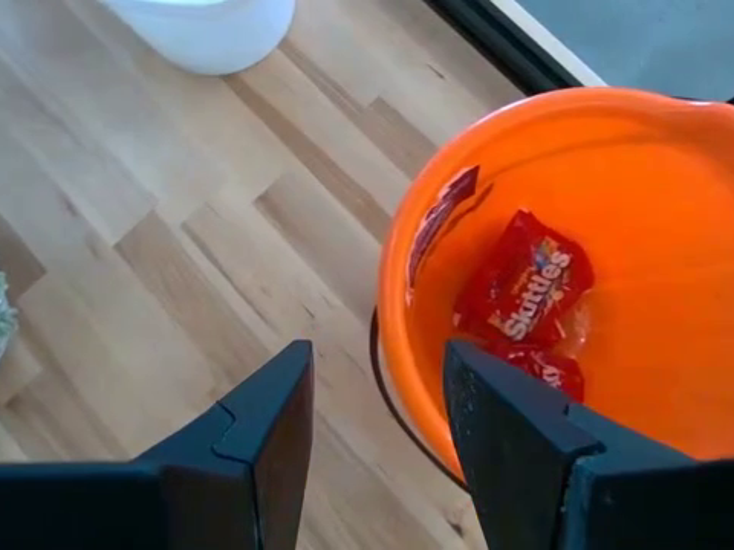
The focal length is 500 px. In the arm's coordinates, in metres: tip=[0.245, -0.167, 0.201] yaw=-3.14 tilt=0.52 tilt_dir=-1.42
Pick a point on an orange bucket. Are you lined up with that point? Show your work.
Orange bucket: pixel (665, 197)
Going straight down, the gripper lands at: (385, 356)
Gap right in the image ≈ 0.126 m
Gap up in the image ≈ 0.070 m
Image right, in the arm's axes = (cos(yaw), sin(yaw)) = (cos(-3.14), sin(-3.14)) = (-1.000, -0.002)
Image up, in the arm's axes = (-sin(yaw), cos(yaw)) = (0.002, -1.000)
Move = gap right × image right + gap up × image up = 0.126 × (-1.000, -0.002) + 0.070 × (0.002, -1.000) = (-0.126, -0.070) m
Goal = tip + move = (0.245, -0.167) + (-0.126, -0.070) = (0.119, -0.237) m
Distance to move = √((-0.126)² + (-0.070)²) = 0.144 m
Lined up (within 0.02 m)? 0.144 ≥ 0.02, so no
